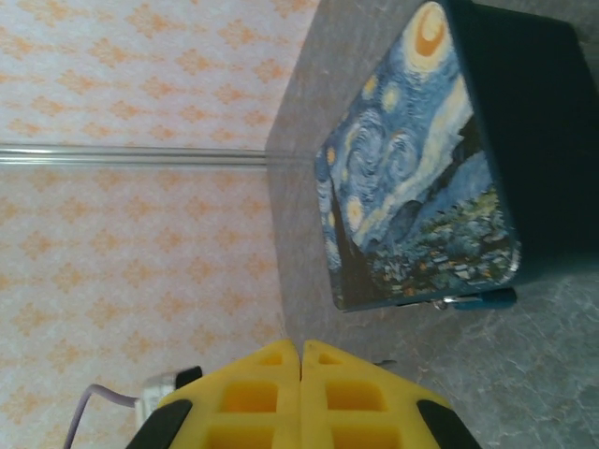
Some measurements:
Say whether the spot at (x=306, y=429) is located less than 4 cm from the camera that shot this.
No.

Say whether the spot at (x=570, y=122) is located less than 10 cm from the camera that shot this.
No.

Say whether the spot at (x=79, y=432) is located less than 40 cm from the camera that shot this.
No.

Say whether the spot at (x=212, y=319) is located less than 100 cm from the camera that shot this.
Yes.

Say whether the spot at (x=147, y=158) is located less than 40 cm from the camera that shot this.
No.

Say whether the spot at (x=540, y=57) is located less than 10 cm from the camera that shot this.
No.

